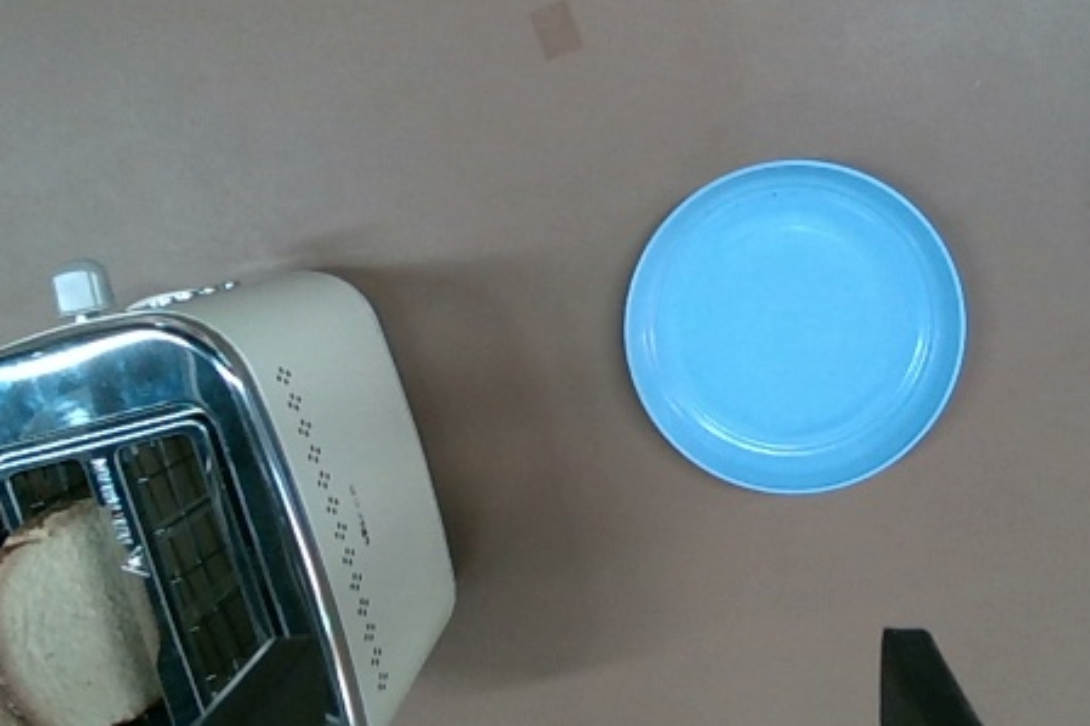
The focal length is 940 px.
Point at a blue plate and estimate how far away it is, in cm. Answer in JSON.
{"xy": [797, 319], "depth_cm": 56.3}
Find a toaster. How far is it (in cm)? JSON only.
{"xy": [236, 428], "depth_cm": 40.6}
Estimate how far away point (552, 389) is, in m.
0.58
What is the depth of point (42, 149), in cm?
57.5
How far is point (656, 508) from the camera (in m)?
0.59
